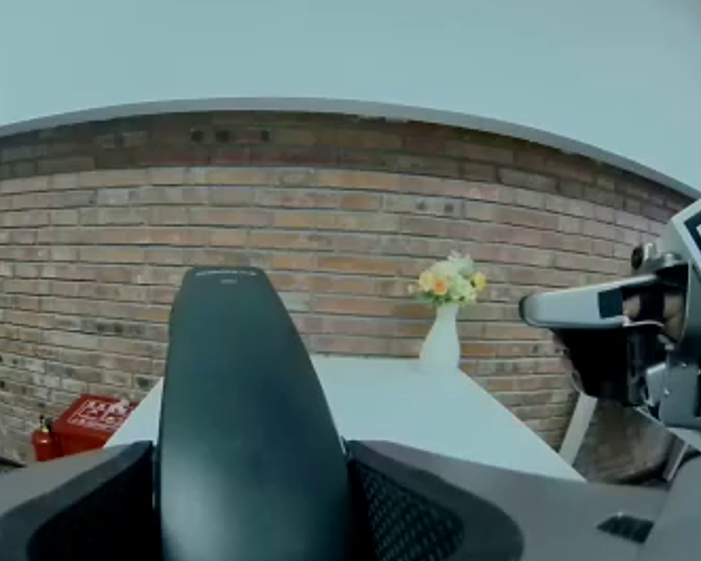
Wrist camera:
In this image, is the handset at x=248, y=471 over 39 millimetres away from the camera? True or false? True
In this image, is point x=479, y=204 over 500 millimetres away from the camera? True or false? True
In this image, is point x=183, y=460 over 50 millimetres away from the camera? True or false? True
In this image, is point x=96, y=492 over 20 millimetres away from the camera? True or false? True
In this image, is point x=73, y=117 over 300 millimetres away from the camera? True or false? True
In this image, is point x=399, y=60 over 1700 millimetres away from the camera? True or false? False
